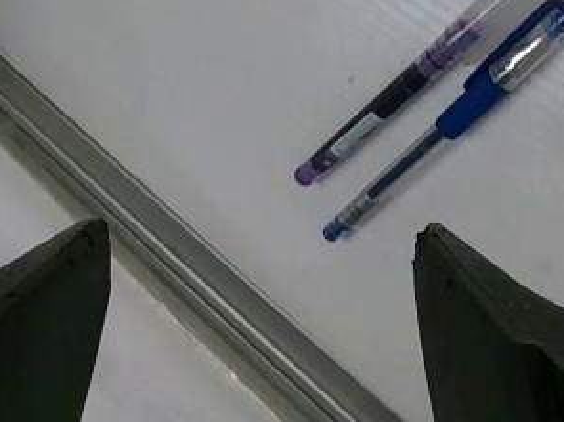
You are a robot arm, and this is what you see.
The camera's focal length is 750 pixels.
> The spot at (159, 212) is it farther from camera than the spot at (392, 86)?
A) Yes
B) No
A)
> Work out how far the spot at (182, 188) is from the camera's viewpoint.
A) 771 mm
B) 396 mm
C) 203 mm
B)
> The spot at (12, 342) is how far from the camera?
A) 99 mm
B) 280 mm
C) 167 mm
A)
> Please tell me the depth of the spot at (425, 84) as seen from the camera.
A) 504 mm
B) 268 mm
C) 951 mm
B)
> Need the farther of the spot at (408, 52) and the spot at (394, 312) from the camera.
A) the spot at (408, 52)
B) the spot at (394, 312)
B)
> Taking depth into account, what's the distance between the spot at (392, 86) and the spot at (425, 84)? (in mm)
12 mm
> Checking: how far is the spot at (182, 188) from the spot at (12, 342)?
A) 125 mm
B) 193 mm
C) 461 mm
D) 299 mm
D)
